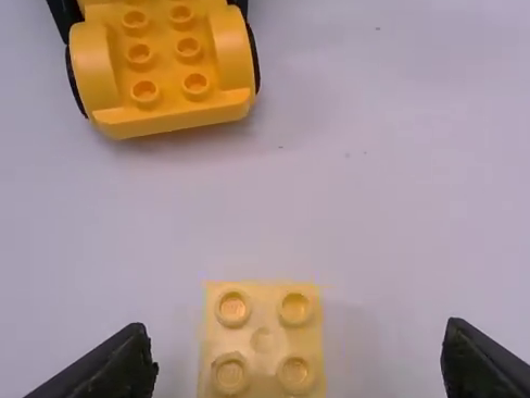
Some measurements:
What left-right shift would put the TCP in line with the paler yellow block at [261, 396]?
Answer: 0.3 in left
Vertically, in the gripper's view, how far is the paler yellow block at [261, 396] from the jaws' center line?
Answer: 0.7 in down
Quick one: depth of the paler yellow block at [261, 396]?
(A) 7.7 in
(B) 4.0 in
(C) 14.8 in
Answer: (B) 4.0 in
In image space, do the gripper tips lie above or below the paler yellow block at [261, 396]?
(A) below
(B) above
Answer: (B) above
